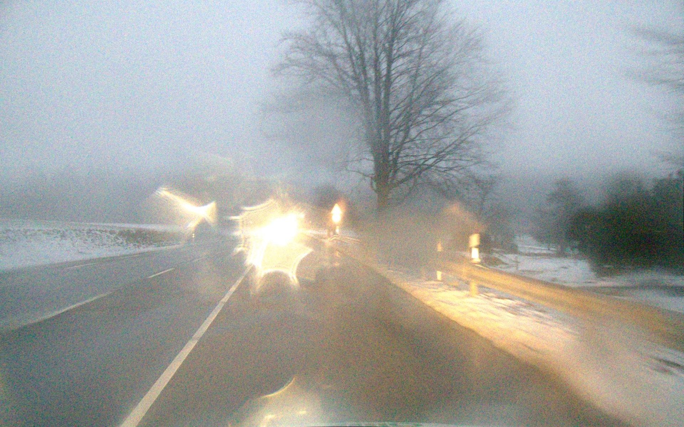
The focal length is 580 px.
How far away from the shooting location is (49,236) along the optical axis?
31.6 meters

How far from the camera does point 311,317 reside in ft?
30.2

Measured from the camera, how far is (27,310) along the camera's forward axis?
1054cm

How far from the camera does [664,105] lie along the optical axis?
4298 mm

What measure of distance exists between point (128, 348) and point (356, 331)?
9.78 feet

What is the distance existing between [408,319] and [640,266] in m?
13.5

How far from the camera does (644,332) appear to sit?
5.16 m

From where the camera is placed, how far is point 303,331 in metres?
8.02

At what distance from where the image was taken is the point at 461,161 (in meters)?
26.4

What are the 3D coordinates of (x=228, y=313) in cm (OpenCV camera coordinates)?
(-200, 166, 969)

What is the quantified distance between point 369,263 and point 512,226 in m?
9.75

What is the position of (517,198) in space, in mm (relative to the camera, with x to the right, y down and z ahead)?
(2999, -198, 10164)

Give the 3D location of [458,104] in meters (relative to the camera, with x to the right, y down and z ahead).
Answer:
(4.62, -4.19, 24.03)

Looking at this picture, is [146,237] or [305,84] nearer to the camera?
[305,84]

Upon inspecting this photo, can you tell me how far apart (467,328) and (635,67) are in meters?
4.89

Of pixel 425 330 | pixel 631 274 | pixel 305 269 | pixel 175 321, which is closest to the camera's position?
pixel 425 330

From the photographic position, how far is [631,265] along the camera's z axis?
63.0ft

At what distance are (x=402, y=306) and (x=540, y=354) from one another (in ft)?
14.3

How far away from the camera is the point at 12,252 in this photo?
2727cm

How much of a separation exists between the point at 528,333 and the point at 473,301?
2.61 m

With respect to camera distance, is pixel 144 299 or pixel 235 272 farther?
pixel 235 272

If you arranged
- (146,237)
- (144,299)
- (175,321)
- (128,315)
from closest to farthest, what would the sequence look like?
(175,321) < (128,315) < (144,299) < (146,237)

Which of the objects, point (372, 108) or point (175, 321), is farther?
point (372, 108)
